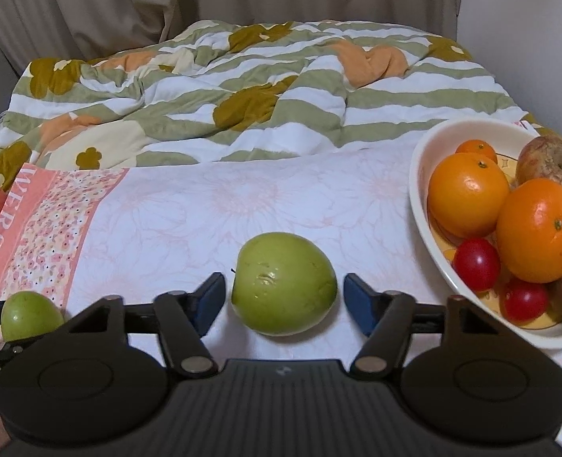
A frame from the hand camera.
Operator: depth from camera for the spot at [255, 123]
Robot: About 550mm from the camera.
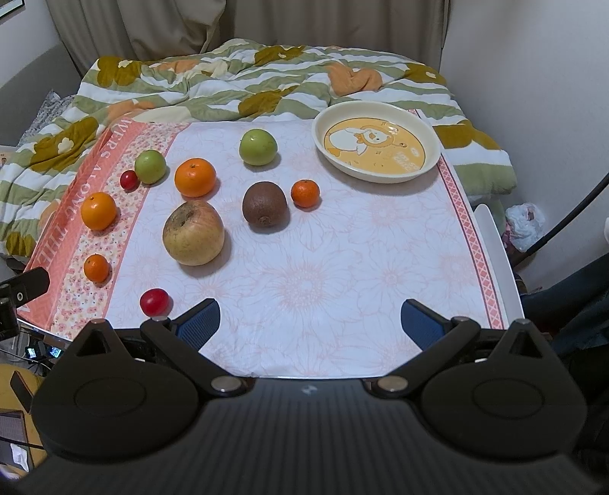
Operator: depth from camera for the spot at [100, 284]
Robot: About 301mm from the camera.
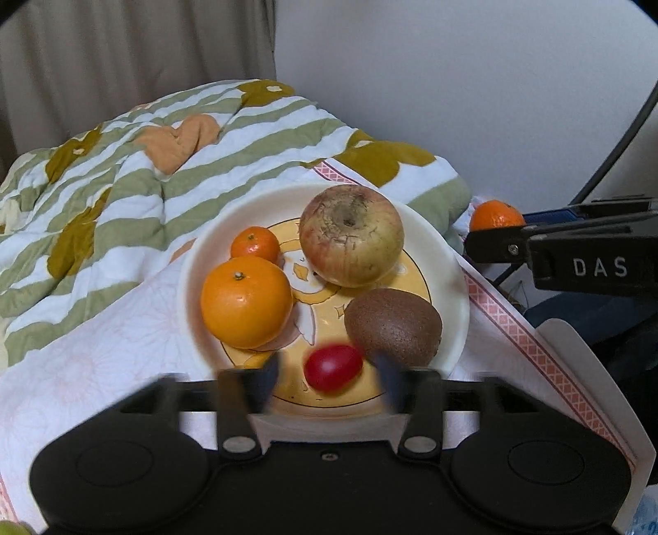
Operator: depth from camera for the spot at [186, 221]
Robot: About 523mm from the camera.
